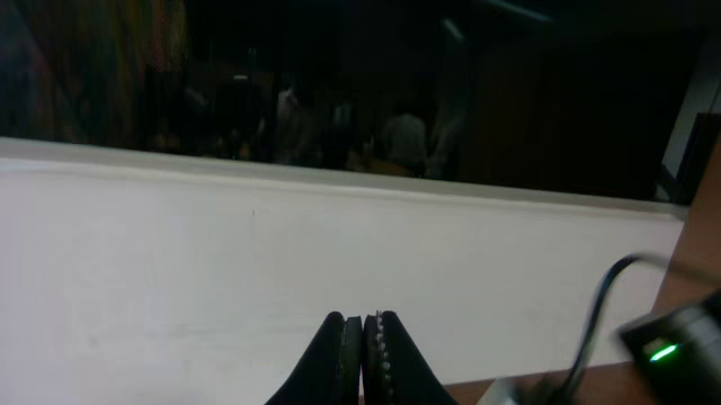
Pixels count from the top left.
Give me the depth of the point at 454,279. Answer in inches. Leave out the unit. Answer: 24.5
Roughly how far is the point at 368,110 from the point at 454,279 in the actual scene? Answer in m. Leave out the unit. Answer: 0.322
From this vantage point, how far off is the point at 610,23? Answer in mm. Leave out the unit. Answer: 719
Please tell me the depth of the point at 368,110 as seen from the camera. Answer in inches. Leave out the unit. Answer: 24.5
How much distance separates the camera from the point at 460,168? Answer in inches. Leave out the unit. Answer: 27.8
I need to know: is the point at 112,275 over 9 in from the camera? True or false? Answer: true
